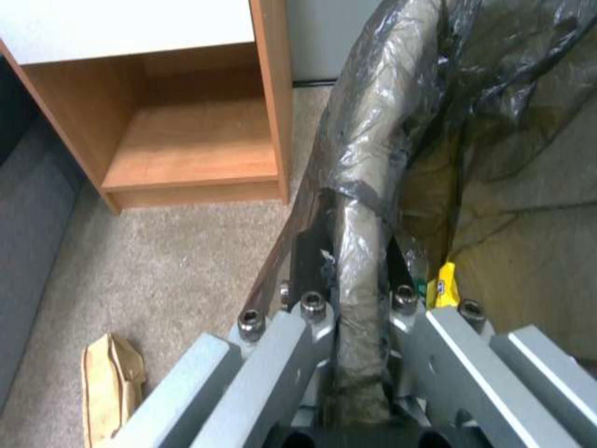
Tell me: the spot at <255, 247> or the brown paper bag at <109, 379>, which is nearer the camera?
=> The brown paper bag at <109, 379>.
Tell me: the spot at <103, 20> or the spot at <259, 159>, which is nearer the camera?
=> The spot at <103, 20>.
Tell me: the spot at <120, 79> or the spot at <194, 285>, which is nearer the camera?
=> The spot at <194, 285>.
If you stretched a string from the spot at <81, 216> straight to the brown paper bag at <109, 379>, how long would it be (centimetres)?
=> 35.3 centimetres.
